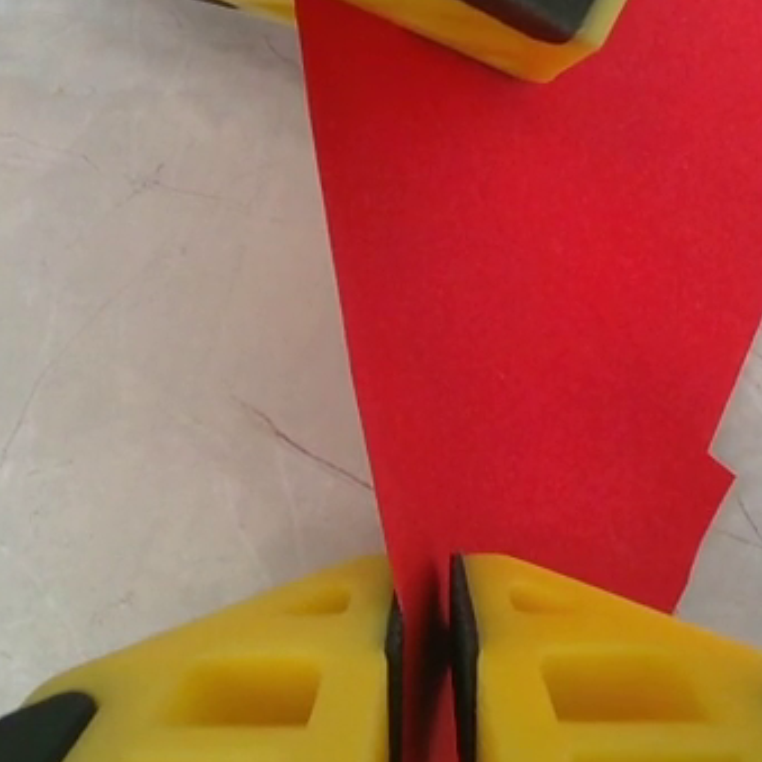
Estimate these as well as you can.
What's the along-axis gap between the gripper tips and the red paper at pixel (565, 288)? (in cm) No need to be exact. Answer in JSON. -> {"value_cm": 5}
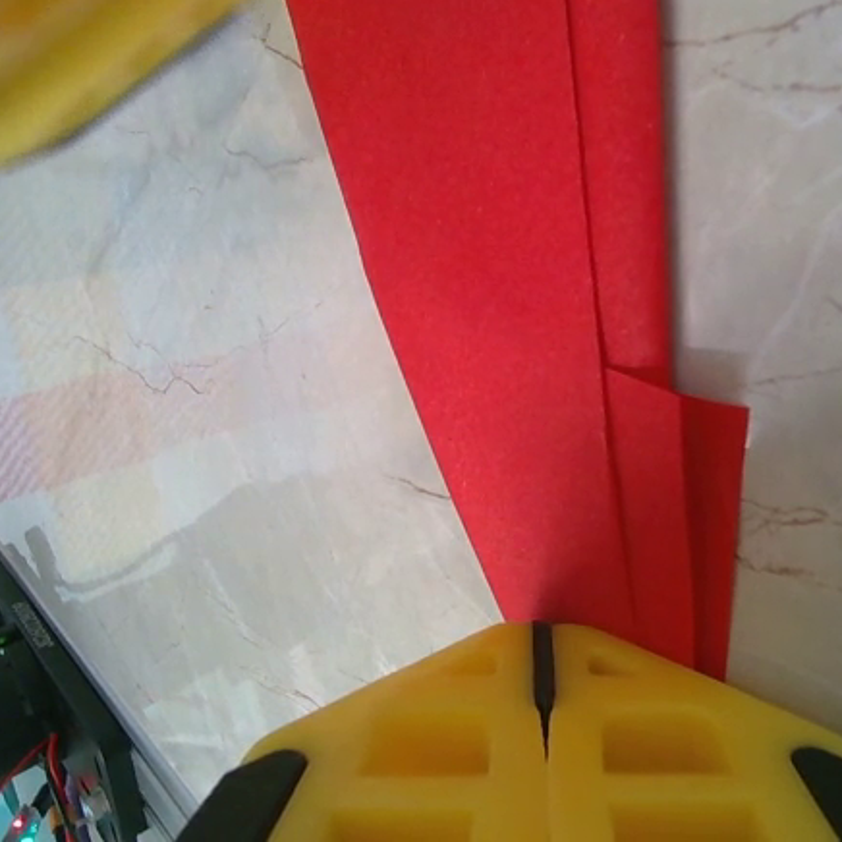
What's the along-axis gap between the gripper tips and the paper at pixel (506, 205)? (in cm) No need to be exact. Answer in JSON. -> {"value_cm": 1}
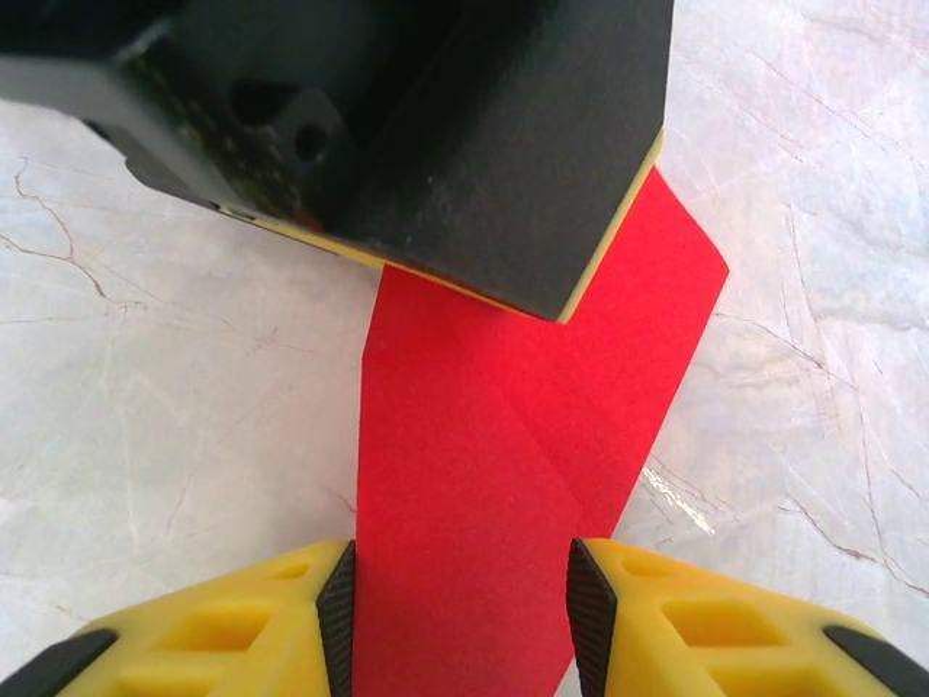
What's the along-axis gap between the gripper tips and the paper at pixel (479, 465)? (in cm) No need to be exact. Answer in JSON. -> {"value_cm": 3}
